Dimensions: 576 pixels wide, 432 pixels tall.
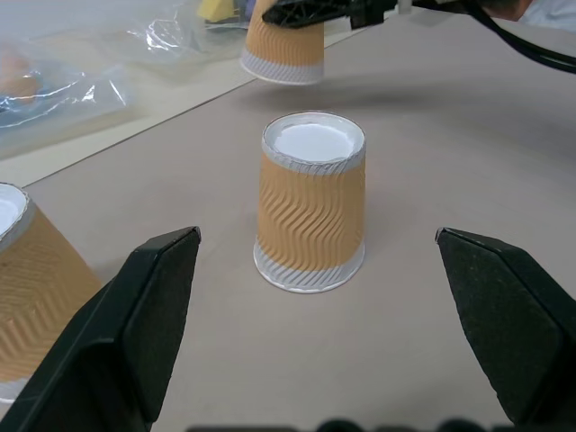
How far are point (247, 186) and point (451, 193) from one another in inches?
6.20

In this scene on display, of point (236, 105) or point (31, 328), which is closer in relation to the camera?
point (31, 328)

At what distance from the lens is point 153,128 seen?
1.155 ft

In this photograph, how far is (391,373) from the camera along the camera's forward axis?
0.568 feet

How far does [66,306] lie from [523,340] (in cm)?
17.6

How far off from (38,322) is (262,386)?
0.10 m

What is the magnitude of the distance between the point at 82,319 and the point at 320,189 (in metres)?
0.12

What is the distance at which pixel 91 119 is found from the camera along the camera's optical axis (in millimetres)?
356

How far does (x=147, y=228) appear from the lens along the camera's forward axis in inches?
9.80

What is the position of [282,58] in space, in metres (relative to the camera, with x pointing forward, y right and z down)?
(0.323, -0.006, -0.144)

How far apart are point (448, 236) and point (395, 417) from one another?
106 mm

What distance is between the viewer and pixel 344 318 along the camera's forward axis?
198mm

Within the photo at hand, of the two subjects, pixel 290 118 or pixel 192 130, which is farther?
pixel 192 130

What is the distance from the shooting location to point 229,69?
45.6 cm

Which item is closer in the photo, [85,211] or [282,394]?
[282,394]

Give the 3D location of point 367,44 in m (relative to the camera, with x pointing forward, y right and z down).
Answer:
(0.525, 0.117, -0.256)

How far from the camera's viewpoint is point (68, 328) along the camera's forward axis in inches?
2.39

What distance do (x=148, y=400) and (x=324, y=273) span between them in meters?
0.14

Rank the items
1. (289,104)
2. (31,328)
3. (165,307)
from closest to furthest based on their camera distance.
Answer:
(165,307)
(31,328)
(289,104)

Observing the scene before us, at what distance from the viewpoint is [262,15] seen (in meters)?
0.31

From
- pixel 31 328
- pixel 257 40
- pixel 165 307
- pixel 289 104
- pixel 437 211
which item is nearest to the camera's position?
pixel 165 307

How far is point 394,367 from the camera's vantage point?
175 millimetres

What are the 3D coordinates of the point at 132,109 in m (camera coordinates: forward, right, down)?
(0.380, -0.167, -0.115)
